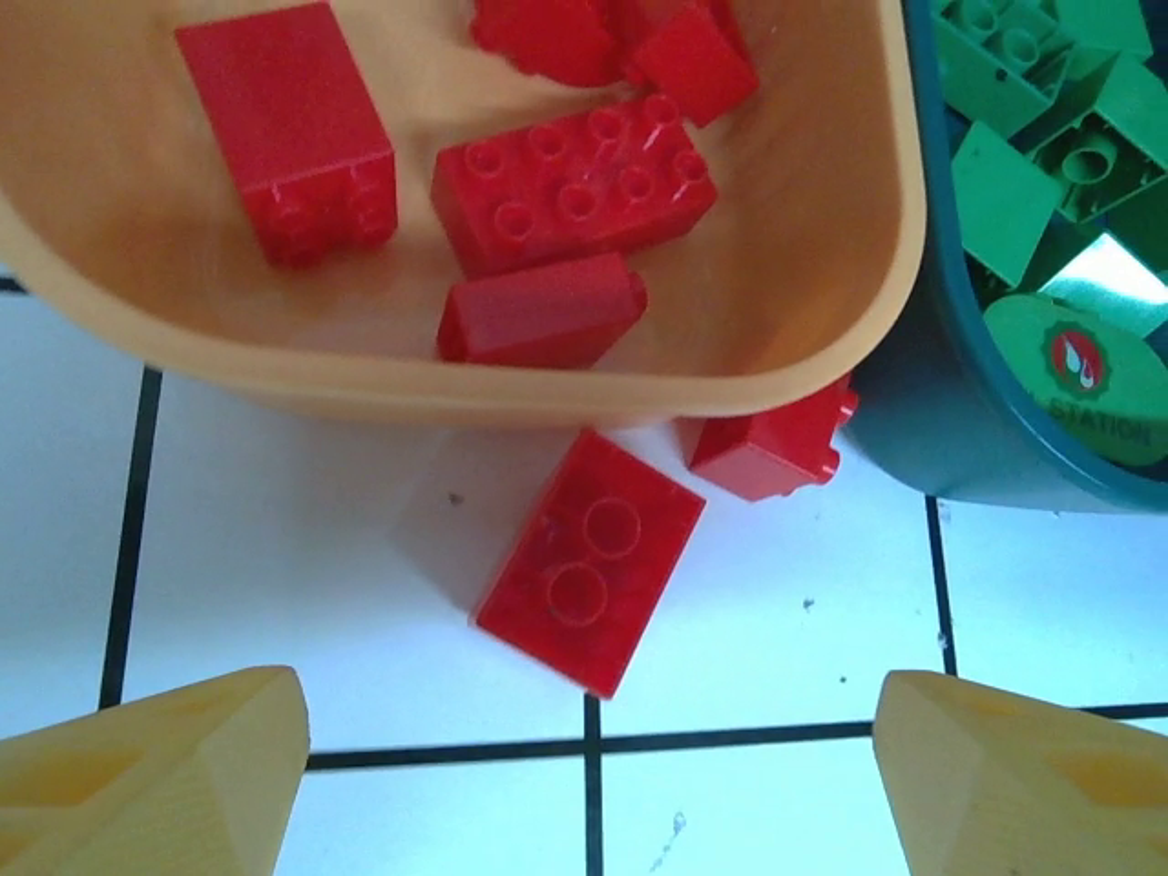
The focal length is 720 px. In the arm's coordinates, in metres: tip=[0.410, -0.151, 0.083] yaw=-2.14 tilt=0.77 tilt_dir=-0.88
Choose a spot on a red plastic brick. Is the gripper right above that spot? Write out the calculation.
Red plastic brick: at (573, 597)
Going straight down, the gripper lands at: (497, 678)
Gap right in the image ≈ 0.012 m
Gap up in the image ≈ 0.016 m
Image right, in the arm's axes = (cos(yaw), sin(yaw)) = (cos(-2.14), sin(-2.14)) = (-0.539, -0.842)
Image up, in the arm's axes = (-sin(yaw), cos(yaw)) = (0.842, -0.539)
Move = gap right · image right + gap up · image up = 0.012 · (-0.539, -0.842) + 0.016 · (0.842, -0.539) = (0.007, -0.019) m
New position = tip + move = (0.410, -0.151) + (0.007, -0.019) = (0.417, -0.170) m
Distance to move = √(0.007² + (-0.019)²) = 0.02025 m
Lined up (within 0.02 m)? 0.02025 ≥ 0.02, so no
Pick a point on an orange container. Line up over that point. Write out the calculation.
Orange container: at (123, 227)
Going straight down, the gripper lands at: (497, 678)
Gap right in the image ≈ -0.077 m
Gap up in the image ≈ 0.081 m
Image right, in the arm's axes = (cos(yaw), sin(yaw)) = (cos(-2.14), sin(-2.14)) = (-0.539, -0.842)
Image up, in the arm's axes = (-sin(yaw), cos(yaw)) = (0.842, -0.539)
Move = gap right · image right + gap up · image up = -0.077 · (-0.539, -0.842) + 0.081 · (0.842, -0.539) = (0.110, 0.021) m
New position = tip + move = (0.410, -0.151) + (0.110, 0.021) = (0.520, -0.130) m
Distance to move = √(0.110² + 0.021²) = 0.112 m
Already lined up (within 0.02 m)? 0.112 ≥ 0.02, so no
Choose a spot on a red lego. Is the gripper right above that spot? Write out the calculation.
Red lego: at (610, 177)
Going straight down, the gripper lands at: (497, 678)
Gap right in the image ≈ 0.019 m
Gap up in the image ≈ 0.113 m
Image right, in the arm's axes = (cos(yaw), sin(yaw)) = (cos(-2.14), sin(-2.14)) = (-0.539, -0.842)
Image up, in the arm's axes = (-sin(yaw), cos(yaw)) = (0.842, -0.539)
Move = gap right · image right + gap up · image up = 0.019 · (-0.539, -0.842) + 0.113 · (0.842, -0.539) = (0.085, -0.077) m
New position = tip + move = (0.410, -0.151) + (0.085, -0.077) = (0.495, -0.228) m
Distance to move = √(0.085² + (-0.077)²) = 0.115 m
Lined up (within 0.02 m)? 0.115 ≥ 0.02, so no
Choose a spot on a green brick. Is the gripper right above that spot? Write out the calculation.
Green brick: at (1008, 199)
Going straight down, the gripper lands at: (497, 678)
Gap right in the image ≈ 0.125 m
Gap up in the image ≈ 0.119 m
Image right, in the arm's axes = (cos(yaw), sin(yaw)) = (cos(-2.14), sin(-2.14)) = (-0.539, -0.842)
Image up, in the arm's axes = (-sin(yaw), cos(yaw)) = (0.842, -0.539)
Move = gap right · image right + gap up · image up = 0.125 · (-0.539, -0.842) + 0.119 · (0.842, -0.539) = (0.033, -0.169) m
New position = tip + move = (0.410, -0.151) + (0.033, -0.169) = (0.443, -0.320) m
Distance to move = √(0.033² + (-0.169)²) = 0.172 m
Lined up (within 0.02 m)? 0.172 ≥ 0.02, so no
